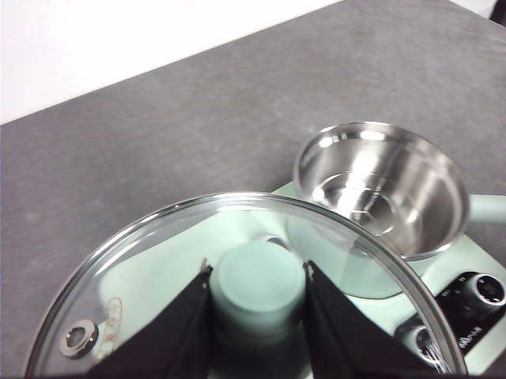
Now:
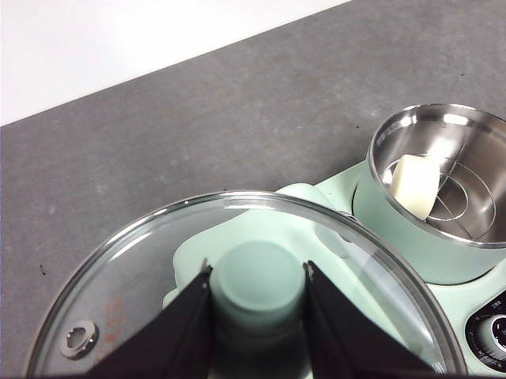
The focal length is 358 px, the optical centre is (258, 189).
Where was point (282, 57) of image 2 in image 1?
[222, 75]
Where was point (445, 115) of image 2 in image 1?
[363, 132]
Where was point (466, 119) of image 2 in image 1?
[383, 135]
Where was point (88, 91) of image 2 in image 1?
[18, 115]
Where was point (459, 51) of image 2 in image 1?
[390, 68]
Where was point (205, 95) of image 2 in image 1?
[144, 115]
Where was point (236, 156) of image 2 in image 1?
[176, 177]
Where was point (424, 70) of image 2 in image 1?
[358, 87]
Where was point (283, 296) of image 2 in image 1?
moved
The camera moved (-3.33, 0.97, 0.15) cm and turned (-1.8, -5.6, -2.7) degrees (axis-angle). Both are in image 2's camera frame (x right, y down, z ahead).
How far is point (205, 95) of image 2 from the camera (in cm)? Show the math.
Match in image 1: (144, 115)
Lens distortion: small
With the camera's turn undone = (144, 115) rotated by (1.8, 5.6, 2.7) degrees = (185, 101)
Disparity in x = 185 - 205 = -20 px
Pixels from centre = 185 - 258 = -73 px
Depth = (focal length × move right - pixels from centre × move ahead) / disparity = (358 × (-3.33) - (-73) × 0.15) / (-20) = (-1192.14 - (-10.95)) / (-20) = -1181.19 / (-20) = 59.1 cm
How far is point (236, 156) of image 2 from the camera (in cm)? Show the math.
Match in image 1: (176, 177)
Lens distortion: small
With the camera's turn undone = (176, 177) rotated by (1.8, 5.6, 2.7) degrees = (213, 163)
Disparity in x = 213 - 236 = -23 px
Pixels from centre = 213 - 258 = -45 px
Depth = (focal length × move right - pixels from centre × move ahead) / disparity = (358 × (-3.33) - (-45) × 0.15) / (-23) = (-1192.14 - (-6.75)) / (-23) = -1185.39 / (-23) = 51.5 cm
